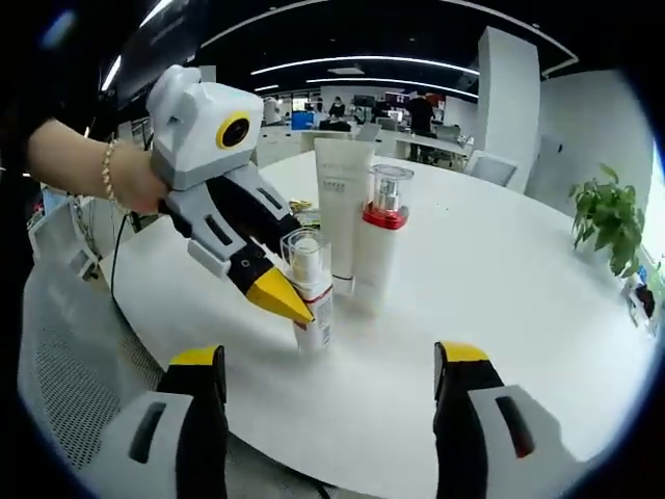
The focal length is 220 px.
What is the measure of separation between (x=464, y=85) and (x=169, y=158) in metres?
6.660

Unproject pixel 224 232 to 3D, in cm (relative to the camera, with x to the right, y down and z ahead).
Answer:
(-6.9, -1.2, 13.4)

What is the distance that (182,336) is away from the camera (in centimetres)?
21.5

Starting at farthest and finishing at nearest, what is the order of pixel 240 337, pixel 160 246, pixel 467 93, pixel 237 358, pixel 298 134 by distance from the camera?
pixel 467 93, pixel 298 134, pixel 160 246, pixel 240 337, pixel 237 358

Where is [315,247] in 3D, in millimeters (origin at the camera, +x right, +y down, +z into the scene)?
(-9, -1, 140)

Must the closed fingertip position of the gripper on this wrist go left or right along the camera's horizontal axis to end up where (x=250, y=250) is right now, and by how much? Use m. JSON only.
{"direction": "left", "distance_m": 0.064}

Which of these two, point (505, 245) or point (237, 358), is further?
point (505, 245)

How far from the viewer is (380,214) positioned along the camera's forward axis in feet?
0.616

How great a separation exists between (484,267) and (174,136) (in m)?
0.449

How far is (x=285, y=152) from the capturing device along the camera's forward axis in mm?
2646

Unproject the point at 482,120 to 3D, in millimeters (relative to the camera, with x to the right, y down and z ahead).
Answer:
(1931, -1639, 1899)

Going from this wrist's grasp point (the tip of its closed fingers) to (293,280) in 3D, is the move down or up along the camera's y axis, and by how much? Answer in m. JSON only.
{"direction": "up", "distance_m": 0.035}

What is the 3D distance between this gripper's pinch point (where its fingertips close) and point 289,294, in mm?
48

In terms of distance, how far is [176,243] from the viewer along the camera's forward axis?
0.390m

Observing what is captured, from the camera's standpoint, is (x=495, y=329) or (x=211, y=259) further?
(x=495, y=329)

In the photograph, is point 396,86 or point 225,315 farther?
point 396,86

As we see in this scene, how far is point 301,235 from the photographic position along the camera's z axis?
0.146 meters

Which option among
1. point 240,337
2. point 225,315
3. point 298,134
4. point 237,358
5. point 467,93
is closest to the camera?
point 237,358

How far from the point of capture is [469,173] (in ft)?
3.179

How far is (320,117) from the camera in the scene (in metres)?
2.733

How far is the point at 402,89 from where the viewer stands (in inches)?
171.55

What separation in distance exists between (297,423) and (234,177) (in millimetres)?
218

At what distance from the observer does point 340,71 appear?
13.948 feet

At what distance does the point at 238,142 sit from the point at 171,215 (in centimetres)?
7.0

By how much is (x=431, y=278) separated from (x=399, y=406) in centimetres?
20.3

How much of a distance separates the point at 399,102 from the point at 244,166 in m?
5.412

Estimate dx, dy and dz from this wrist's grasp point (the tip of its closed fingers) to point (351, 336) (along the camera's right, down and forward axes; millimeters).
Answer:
(14, 41, 105)
